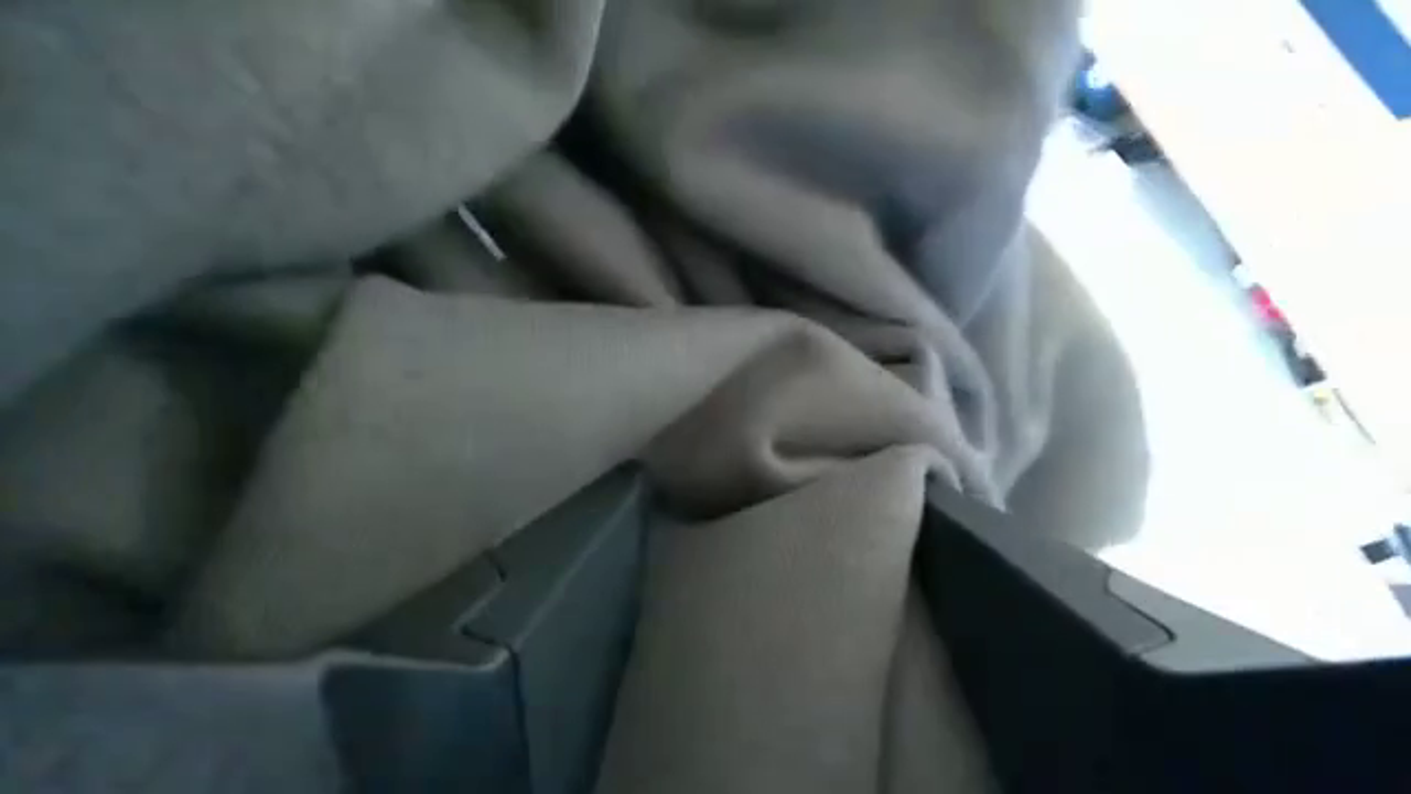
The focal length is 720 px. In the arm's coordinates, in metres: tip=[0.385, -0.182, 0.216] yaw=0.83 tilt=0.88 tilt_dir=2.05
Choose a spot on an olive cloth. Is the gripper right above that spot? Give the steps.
Olive cloth: at (774, 477)
Going straight down, the gripper lands at: (773, 521)
Error right in the picture ≈ -0.008 m
Error up in the picture ≈ 0.001 m
Picture right, in the arm's axes = (cos(yaw), sin(yaw)) = (cos(0.83), sin(0.83)) = (0.675, 0.738)
Picture up, in the arm's axes = (-sin(yaw), cos(yaw)) = (-0.738, 0.675)
Move = error right × picture right + error up × picture up = -0.008 × (0.675, 0.738) + 0.001 × (-0.738, 0.675) = (-0.006, -0.005) m
Target = tip + move = (0.385, -0.182) + (-0.006, -0.005) = (0.379, -0.187) m
Distance to move = √((-0.006)² + (-0.005)²) = 0.008 m
Lined up (within 0.02 m)? 0.008 < 0.02, so yes
